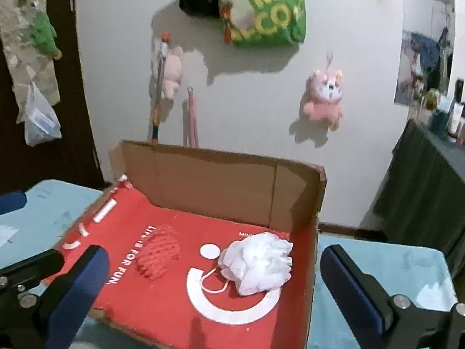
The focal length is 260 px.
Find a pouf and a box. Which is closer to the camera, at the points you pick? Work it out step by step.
Pouf: at (257, 262), depth: about 31.1 cm
Box: at (226, 185), depth: about 42.3 cm
Compare the depths: 31.1 < 42.3
Closer: pouf
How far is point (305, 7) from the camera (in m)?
0.860
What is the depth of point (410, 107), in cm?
89.6
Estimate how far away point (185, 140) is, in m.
1.397
